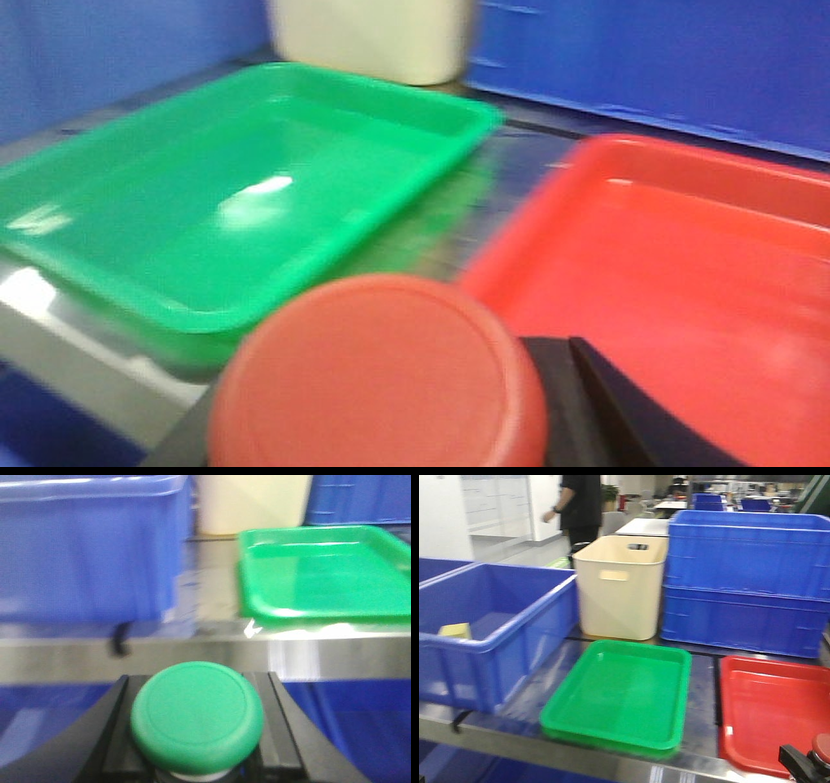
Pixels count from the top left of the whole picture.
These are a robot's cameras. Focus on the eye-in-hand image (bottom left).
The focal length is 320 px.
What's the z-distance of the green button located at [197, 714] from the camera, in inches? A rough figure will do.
3
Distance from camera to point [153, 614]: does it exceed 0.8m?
No
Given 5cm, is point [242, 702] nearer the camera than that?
No
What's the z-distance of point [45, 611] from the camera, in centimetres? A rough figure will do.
36
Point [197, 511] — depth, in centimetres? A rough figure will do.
70
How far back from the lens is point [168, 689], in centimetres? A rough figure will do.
9
